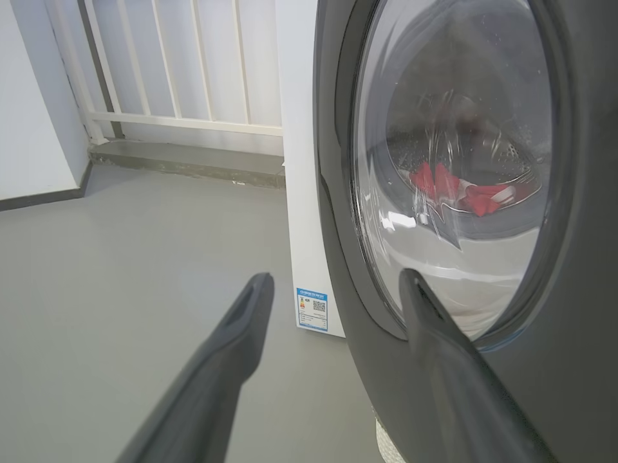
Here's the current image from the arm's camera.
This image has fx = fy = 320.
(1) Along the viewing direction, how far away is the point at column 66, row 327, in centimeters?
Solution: Around 69.8 centimetres.
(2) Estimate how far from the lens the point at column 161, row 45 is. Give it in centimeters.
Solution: Around 114.9 centimetres.
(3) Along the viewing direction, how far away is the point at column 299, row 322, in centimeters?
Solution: Around 64.1 centimetres.
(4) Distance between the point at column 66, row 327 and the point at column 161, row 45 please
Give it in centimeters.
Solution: Around 97.8 centimetres.
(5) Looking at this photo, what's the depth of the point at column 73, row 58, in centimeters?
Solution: Around 123.3 centimetres.
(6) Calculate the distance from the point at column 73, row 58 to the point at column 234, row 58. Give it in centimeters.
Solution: Around 65.1 centimetres.
